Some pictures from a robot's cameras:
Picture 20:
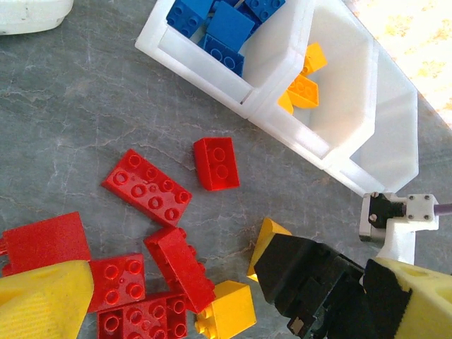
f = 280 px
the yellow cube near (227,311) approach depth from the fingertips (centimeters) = 7.8
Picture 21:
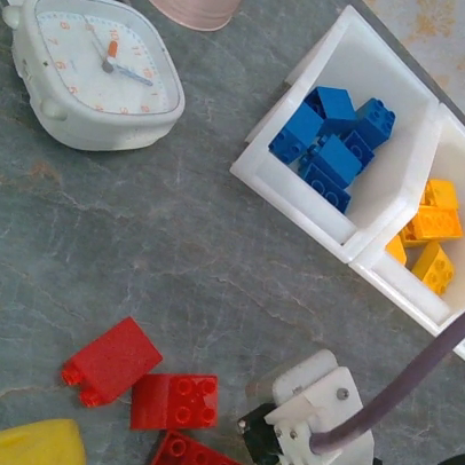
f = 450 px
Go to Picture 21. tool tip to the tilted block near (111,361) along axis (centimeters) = 12.7
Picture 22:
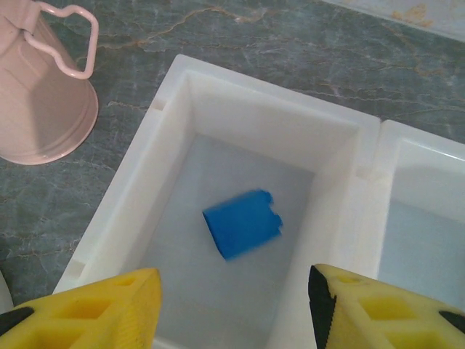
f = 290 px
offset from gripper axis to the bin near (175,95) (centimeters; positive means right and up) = -3.2, 4.3
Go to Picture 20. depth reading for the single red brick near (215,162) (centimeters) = 25.0
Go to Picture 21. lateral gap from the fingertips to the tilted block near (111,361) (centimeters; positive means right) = -10.2
